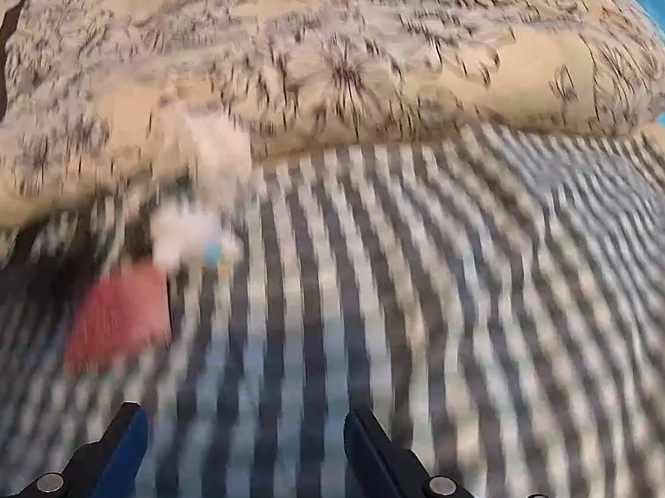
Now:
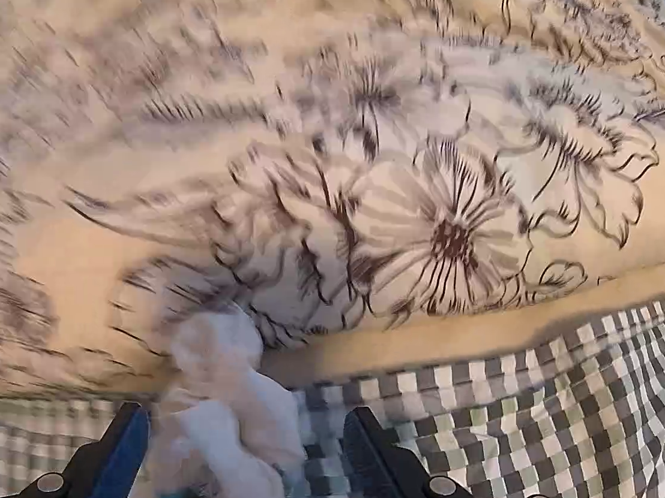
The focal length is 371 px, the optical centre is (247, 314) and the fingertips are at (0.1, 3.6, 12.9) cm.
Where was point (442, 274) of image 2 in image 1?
[341, 89]
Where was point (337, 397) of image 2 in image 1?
[284, 169]
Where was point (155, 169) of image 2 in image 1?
[183, 56]
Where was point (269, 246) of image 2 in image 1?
[241, 82]
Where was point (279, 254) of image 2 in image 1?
[246, 85]
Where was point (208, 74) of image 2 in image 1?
[219, 29]
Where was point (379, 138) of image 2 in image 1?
[304, 35]
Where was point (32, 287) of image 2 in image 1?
[95, 117]
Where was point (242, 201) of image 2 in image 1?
[229, 62]
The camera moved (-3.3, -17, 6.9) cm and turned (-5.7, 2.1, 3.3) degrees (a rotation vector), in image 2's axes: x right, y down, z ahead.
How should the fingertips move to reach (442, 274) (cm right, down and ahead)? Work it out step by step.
Same point in image 1: (341, 89)
Lens distortion: too large to triangulate
Depth ~ 14.2 cm
Right of the camera ~ 8.3 cm
Down from the camera ~ -1.7 cm
Offset = (right, down, depth) - fingertips = (8.3, -1.7, 14.2) - (0.1, 3.6, 12.9) = (8.2, -5.3, 1.3) cm
Between the fingers? no
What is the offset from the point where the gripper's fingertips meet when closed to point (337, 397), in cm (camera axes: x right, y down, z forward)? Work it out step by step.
Same point in image 1: (284, 169)
Lens distortion: small
With the camera's turn undone = (284, 169) rotated by (5.7, -2.1, -3.3) degrees = (262, 123)
Parallax in y = 123 - 397 = -274 px
Pixels from centre = 123 - 314 = -191 px
Depth = (focal length * move down - pixels from centre * move ahead) / parallax = (371 * (-17) - (-191) * 6.9) / (-274) = (-6307 - (-1317.9)) / (-274) = -4989.1 / (-274) = 18.2 cm
Right of the camera ~ 4.6 cm
Down from the camera ~ 4.2 cm
Offset = (right, down, depth) - fingertips = (4.6, 4.2, 18.2) - (0.1, 3.6, 12.9) = (4.5, 0.6, 5.3) cm
Between the fingers? no
